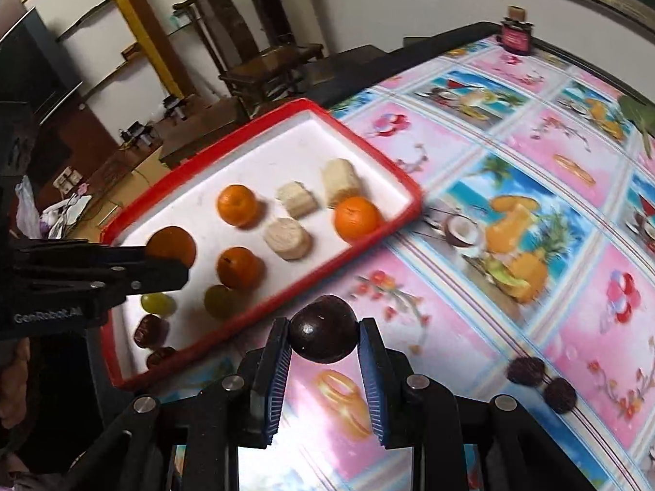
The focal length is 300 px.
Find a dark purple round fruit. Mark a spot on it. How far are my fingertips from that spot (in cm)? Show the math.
Where the fingertips would meet: at (324, 331), depth ≈ 12.9 cm
Dark purple round fruit: at (323, 332), depth ≈ 11.0 cm
Ahead = object depth - fingertip depth = 11.0 - 12.9 = -1.9 cm
Right of the fingertips ≈ 0.0 cm
Down from the fingertips ≈ -0.5 cm
Total distance = sqrt(ahead^2 + right^2 + down^2) = sqrt((-1.9)^2 + 0.0^2 + (-0.5)^2) = 2.0 cm
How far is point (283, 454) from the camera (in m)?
0.162
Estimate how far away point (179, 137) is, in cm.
107.1
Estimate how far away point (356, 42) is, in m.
1.615
